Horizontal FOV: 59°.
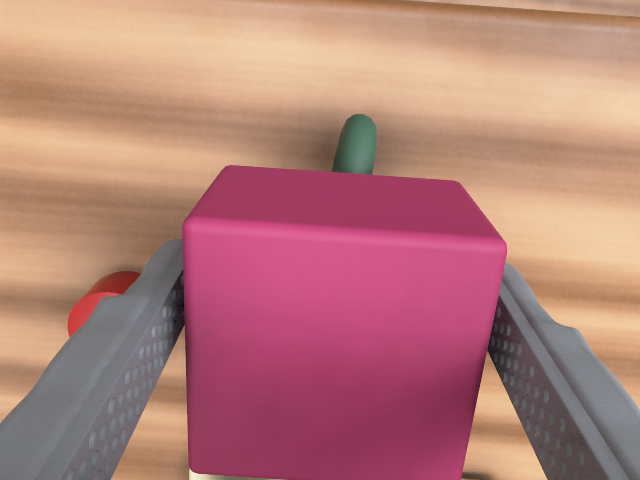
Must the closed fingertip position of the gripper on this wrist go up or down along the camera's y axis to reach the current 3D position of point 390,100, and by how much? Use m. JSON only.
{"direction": "up", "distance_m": 0.063}

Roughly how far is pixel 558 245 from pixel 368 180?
11.7 cm

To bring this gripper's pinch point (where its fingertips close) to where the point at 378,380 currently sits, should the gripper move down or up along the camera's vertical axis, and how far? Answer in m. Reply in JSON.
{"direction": "down", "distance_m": 0.022}

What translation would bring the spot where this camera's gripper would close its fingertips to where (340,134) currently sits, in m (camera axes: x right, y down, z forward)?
(0.002, -0.047, 0.028)

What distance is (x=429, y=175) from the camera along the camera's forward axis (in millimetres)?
223

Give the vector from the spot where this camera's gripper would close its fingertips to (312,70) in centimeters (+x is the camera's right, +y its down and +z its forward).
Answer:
(-0.8, -7.4, 4.1)

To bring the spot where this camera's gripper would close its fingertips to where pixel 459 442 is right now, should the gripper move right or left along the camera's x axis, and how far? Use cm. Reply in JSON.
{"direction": "right", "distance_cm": 2.9}

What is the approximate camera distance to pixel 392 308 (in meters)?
0.12

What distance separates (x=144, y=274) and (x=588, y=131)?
0.17 metres

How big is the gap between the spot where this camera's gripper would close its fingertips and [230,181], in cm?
4.4

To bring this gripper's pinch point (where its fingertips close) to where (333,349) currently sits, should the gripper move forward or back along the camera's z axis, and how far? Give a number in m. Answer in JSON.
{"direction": "back", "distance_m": 0.040}

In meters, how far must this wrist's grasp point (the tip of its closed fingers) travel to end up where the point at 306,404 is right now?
0.05

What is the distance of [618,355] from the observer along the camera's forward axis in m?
0.25

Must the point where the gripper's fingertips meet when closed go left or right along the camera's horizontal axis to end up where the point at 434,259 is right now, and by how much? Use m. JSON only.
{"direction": "right", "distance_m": 0.019}

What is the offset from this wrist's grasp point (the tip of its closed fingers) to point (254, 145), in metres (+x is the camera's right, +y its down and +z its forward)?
(-0.031, -0.048, 0.052)

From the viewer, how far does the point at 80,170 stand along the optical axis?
225mm

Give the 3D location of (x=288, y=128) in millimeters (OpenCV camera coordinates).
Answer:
(-12, -43, 217)

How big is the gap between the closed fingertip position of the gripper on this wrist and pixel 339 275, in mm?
47

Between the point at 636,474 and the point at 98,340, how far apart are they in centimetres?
9.7

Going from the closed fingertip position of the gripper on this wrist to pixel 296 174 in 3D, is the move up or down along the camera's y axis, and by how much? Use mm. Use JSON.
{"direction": "up", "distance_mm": 29}
